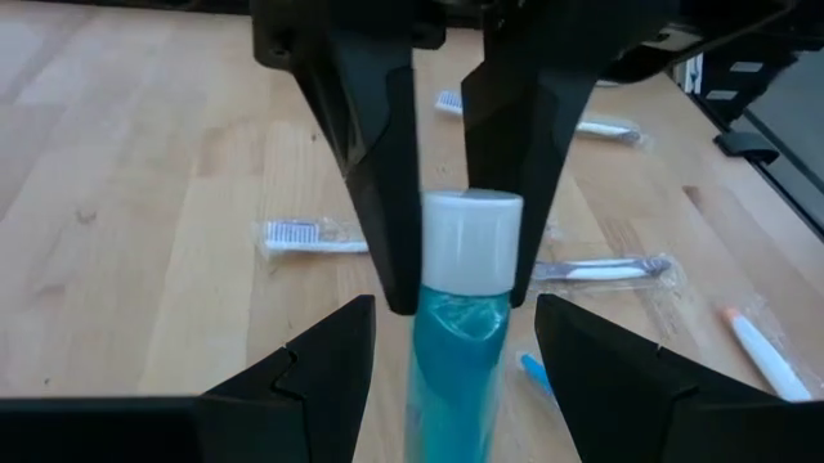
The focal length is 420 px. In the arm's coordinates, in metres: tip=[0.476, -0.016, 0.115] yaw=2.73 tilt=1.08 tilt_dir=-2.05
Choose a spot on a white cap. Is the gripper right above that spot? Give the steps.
White cap: pixel (473, 216)
Where the gripper would land: (453, 308)
Error right in the picture ≈ -0.003 m
Error up in the picture ≈ -0.001 m
Picture right, in the arm's axes = (cos(yaw), sin(yaw)) = (cos(2.73), sin(2.73)) = (-0.916, 0.400)
Picture up, in the arm's axes = (-sin(yaw), cos(yaw)) = (-0.400, -0.916)
Move = error right * picture right + error up * picture up = -0.003 * (-0.916, 0.400) + (-0.001) * (-0.400, -0.916) = (0.003, 0.000) m
Target = tip + move = (0.476, -0.016) + (0.003, 0.000) = (0.479, -0.016) m
Distance to move = sqrt(0.003^2 + 0.000^2) = 0.003 m
Lined up (within 0.02 m)? 0.003 < 0.02, so yes
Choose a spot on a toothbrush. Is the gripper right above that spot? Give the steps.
Toothbrush: pixel (610, 130)
Where the gripper would land: (453, 308)
Error right in the picture ≈ 0.173 m
Error up in the picture ≈ 0.250 m
Picture right, in the arm's axes = (cos(yaw), sin(yaw)) = (cos(2.73), sin(2.73)) = (-0.916, 0.400)
Picture up, in the arm's axes = (-sin(yaw), cos(yaw)) = (-0.400, -0.916)
Move = error right * picture right + error up * picture up = 0.173 * (-0.916, 0.400) + 0.250 * (-0.400, -0.916) = (-0.258, -0.160) m
Target = tip + move = (0.476, -0.016) + (-0.258, -0.160) = (0.218, -0.176) m
Distance to move = sqrt((-0.258)^2 + (-0.160)^2) = 0.304 m
Lined up (within 0.02 m)? 0.304 >= 0.02, so no
